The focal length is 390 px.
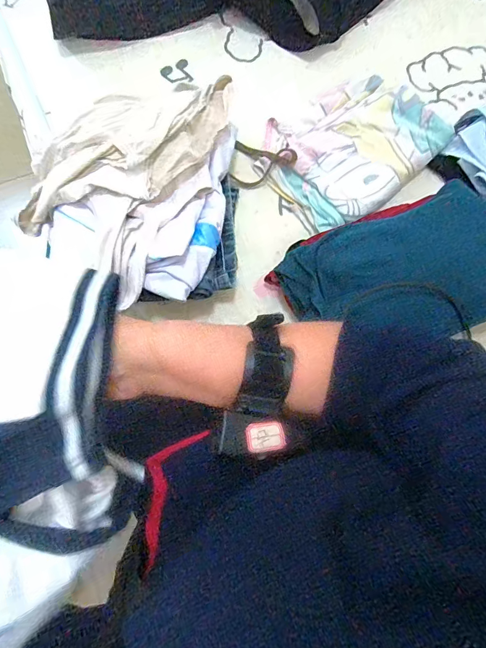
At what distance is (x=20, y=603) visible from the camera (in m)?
0.293

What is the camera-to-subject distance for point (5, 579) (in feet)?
0.964

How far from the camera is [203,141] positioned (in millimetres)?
488

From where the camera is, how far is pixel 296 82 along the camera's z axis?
0.621m

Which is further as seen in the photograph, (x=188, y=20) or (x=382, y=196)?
(x=188, y=20)

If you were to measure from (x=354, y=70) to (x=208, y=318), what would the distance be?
46.4 cm

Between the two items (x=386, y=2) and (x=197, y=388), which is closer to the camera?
(x=197, y=388)

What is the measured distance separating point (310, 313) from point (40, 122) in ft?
1.706

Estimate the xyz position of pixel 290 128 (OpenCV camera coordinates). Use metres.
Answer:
(0.072, -0.294, 0.586)

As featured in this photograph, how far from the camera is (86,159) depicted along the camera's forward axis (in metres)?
0.448

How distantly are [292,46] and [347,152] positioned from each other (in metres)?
0.248

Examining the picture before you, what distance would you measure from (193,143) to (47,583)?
0.466 meters

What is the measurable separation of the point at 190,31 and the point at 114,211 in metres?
0.408

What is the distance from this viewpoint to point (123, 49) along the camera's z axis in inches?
25.34

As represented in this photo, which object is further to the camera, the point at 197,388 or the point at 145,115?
the point at 145,115

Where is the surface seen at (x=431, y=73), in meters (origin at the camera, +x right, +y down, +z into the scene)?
(0.310, -0.413, 0.641)

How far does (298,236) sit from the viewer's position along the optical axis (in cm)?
56.7

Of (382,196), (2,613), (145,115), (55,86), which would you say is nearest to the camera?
(2,613)

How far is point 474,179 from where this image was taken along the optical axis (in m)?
0.548

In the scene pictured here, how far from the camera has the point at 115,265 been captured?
460 millimetres

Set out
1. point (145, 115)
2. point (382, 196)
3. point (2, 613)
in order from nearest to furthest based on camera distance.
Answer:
point (2, 613), point (145, 115), point (382, 196)

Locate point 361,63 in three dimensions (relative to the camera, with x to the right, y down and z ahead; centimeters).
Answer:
(19.2, -42.2, 63.2)

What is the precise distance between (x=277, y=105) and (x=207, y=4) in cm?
21.1
